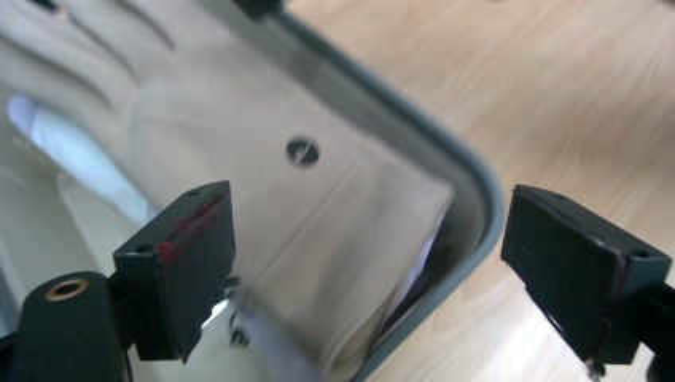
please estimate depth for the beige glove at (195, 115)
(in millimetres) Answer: ~147mm
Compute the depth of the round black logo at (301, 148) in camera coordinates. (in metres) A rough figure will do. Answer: ~0.15m
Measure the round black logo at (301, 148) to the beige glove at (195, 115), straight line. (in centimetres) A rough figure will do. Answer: ~5cm
